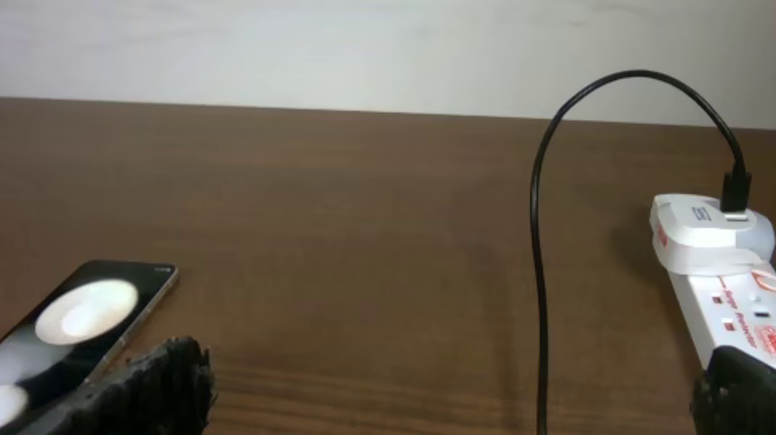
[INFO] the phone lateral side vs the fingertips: Left
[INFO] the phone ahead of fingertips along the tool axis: 0.164 metres
